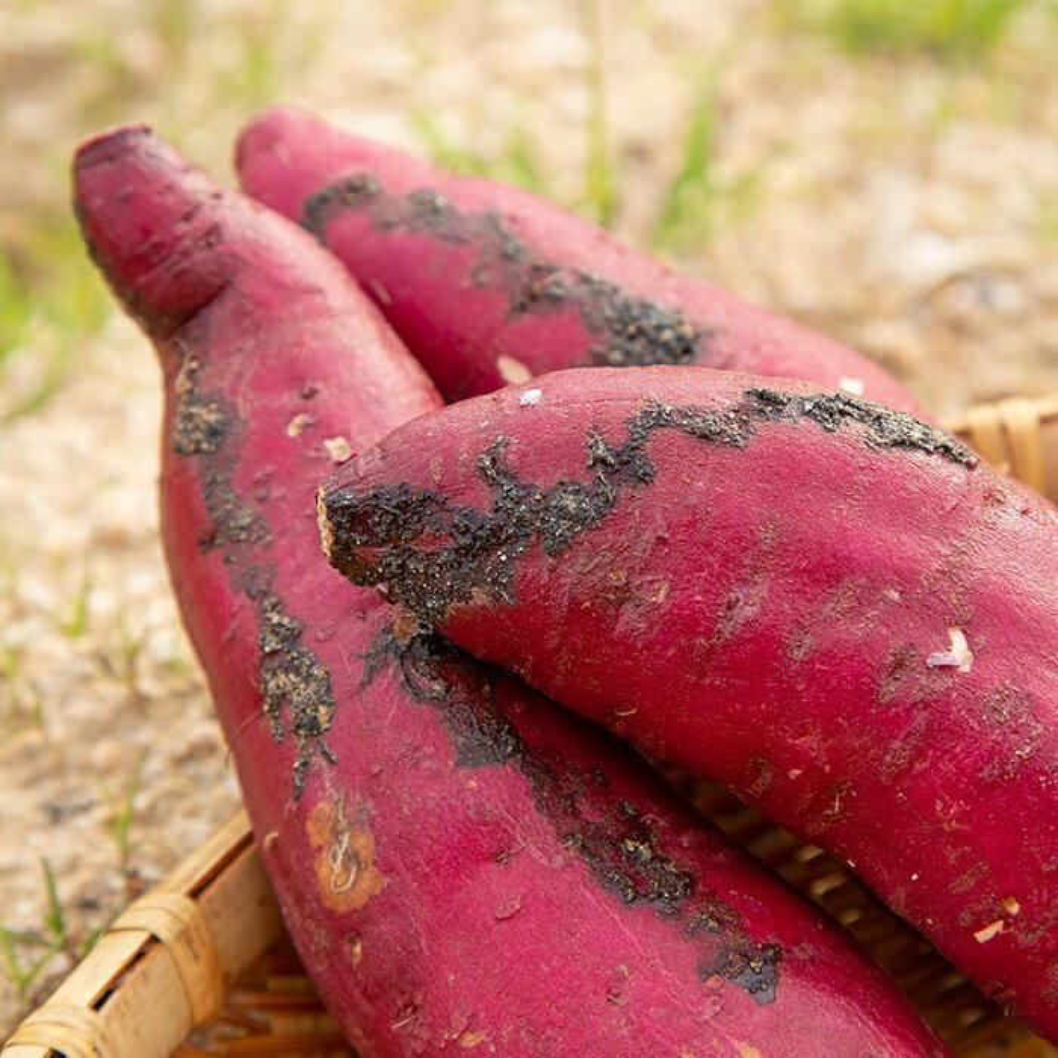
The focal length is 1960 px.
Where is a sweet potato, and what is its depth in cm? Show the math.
Position in the image: (414, 733)
Edges: (74, 167), (656, 1051)
Apparent span = √((656 - 74)² + (1051 - 167)²) = 1058 px
True span ≈ 16.5 cm
Depth = focal length × true span / apparent span = 1960 × 16.5 / 1058 = 30.6 cm
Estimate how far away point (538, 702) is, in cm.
31.0
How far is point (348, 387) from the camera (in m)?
0.334
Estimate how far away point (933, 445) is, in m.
0.300
